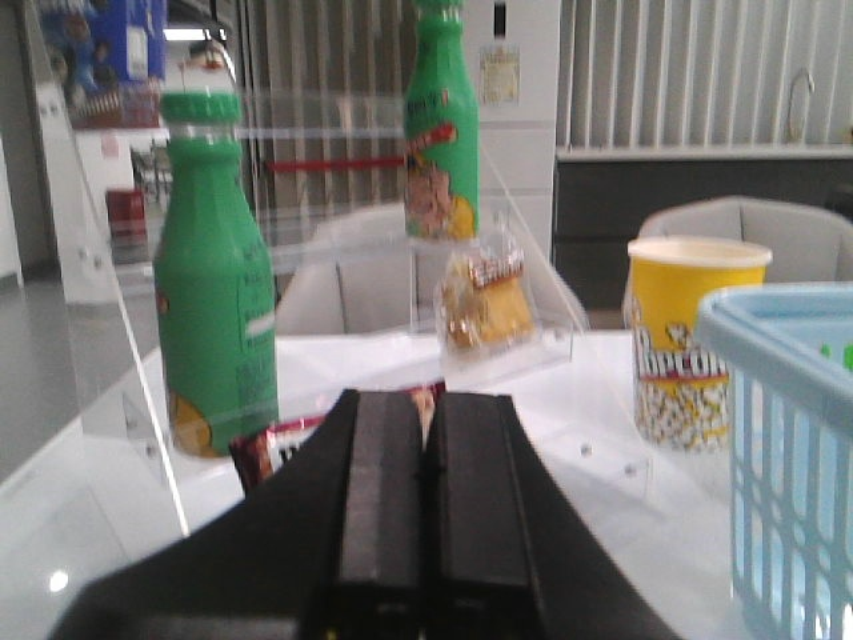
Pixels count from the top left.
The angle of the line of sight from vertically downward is 74 deg.
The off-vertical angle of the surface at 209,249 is 17 deg.
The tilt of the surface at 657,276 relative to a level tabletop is 81 deg.
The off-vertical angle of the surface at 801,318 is 14 deg.
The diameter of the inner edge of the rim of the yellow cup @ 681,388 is 99 millimetres.
